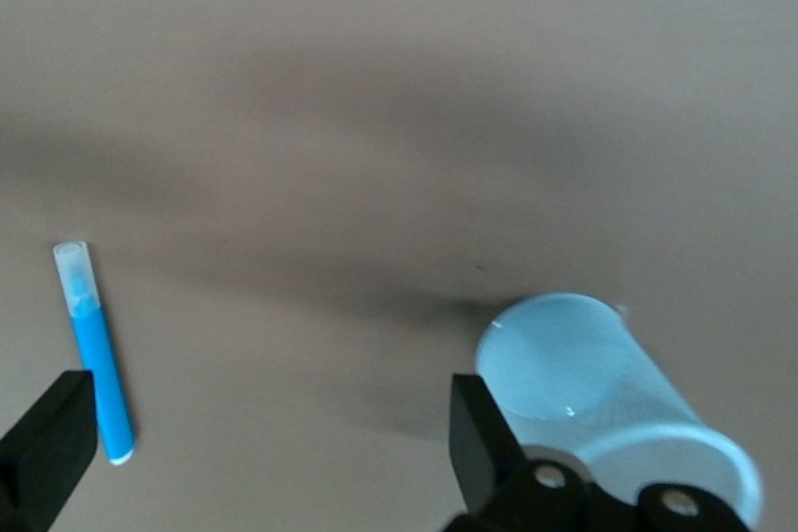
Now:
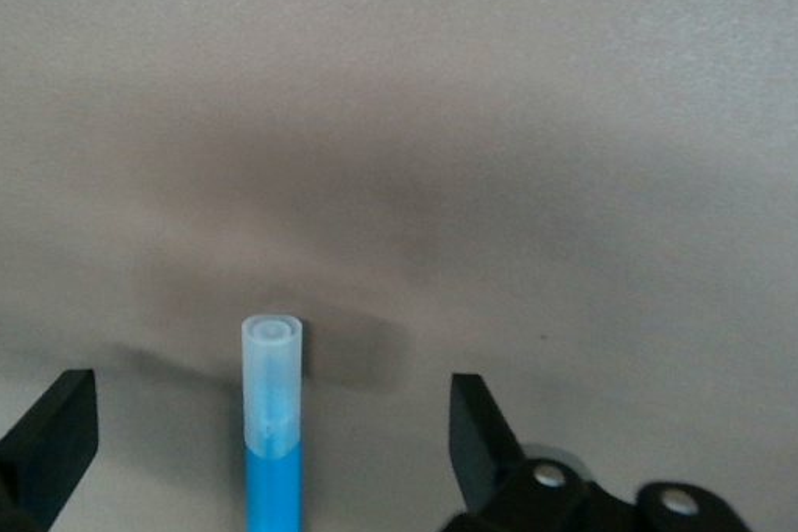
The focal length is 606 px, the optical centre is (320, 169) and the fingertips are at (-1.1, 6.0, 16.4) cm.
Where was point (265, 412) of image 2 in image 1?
[73, 292]
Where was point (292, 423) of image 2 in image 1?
[91, 297]
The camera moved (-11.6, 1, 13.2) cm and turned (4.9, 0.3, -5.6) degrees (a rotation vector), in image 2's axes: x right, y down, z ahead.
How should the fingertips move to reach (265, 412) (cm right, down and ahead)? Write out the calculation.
Match in image 1: (73, 292)
Lens distortion: small
Corrected for the turn = (73, 292) rotated by (-4.9, -0.3, 5.6) degrees = (51, 322)
Shift in x = 51 - 265 = -214 px
Pixels from centre = 51 - 320 = -269 px
Depth = (focal length * move right - pixels from centre * move ahead) / shift = (606 * (-11.6) - (-269) * 13.2) / (-214) = (-7029.6 - (-3550.8)) / (-214) = -3478.8 / (-214) = 16.3 cm
Right of the camera = (x - centre x) * depth / focal length = (265 - 320) * 16.3 / 606 = -1.5 cm
Down from the camera = (y - centre y) * depth / focal length = (412 - 169) * 16.3 / 606 = 6.5 cm
From the fingertips = (right, down, depth) - fingertips = (-1.5, 6.5, 16.3) - (-1.1, 6.0, 16.4) = (-0.4, 0.5, -0.1) cm
Would the fingertips close on that exact spot? yes
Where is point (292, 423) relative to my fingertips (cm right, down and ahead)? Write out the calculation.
Match in image 1: (91, 297)
Lens distortion: small
Corrected for the turn = (91, 297) rotated by (-4.9, -0.3, 5.6) degrees = (68, 329)
Shift in x = 68 - 292 = -224 px
Pixels from centre = 68 - 320 = -252 px
Depth = (focal length * move right - pixels from centre * move ahead) / shift = (606 * (-11.6) - (-252) * 13.2) / (-224) = (-7029.6 - (-3326.4)) / (-224) = -3703.2 / (-224) = 16.5 cm
Right of the camera = (x - centre x) * depth / focal length = (292 - 320) * 16.5 / 606 = -0.8 cm
Down from the camera = (y - centre y) * depth / focal length = (423 - 169) * 16.5 / 606 = 6.9 cm
From the fingertips = (right, down, depth) - fingertips = (-0.8, 6.9, 16.5) - (-1.1, 6.0, 16.4) = (0.3, 0.9, 0.1) cm
Would the fingertips close on that exact spot? maybe
